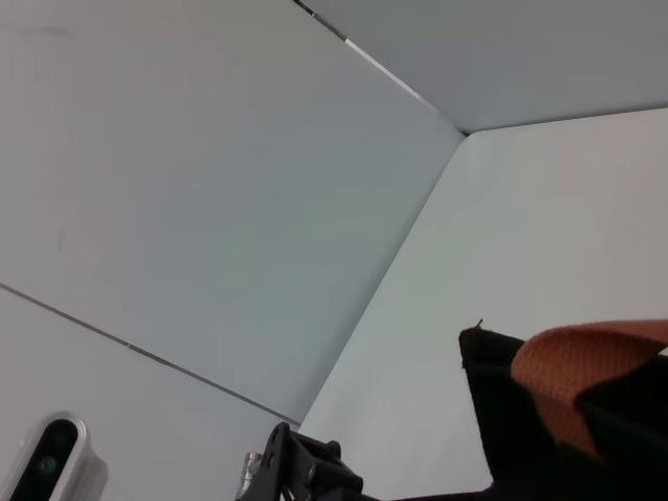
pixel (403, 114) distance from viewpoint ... 0.74 m.
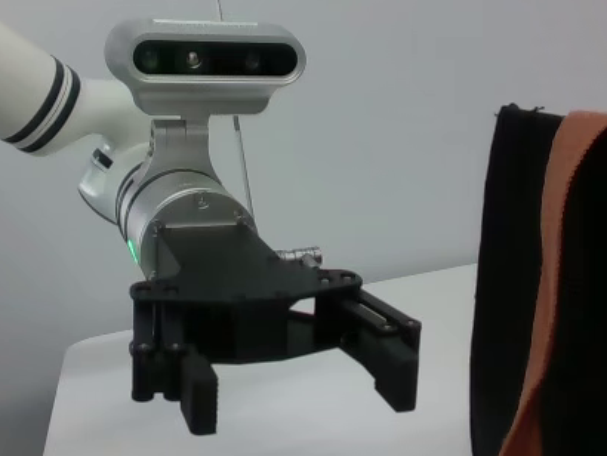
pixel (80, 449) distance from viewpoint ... 0.64 m.
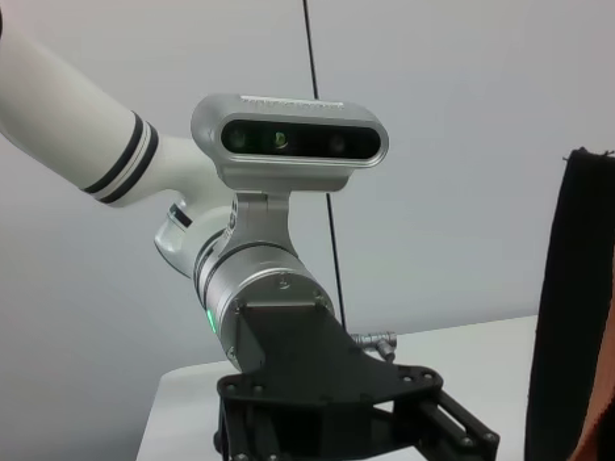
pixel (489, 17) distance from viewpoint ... 0.80 m.
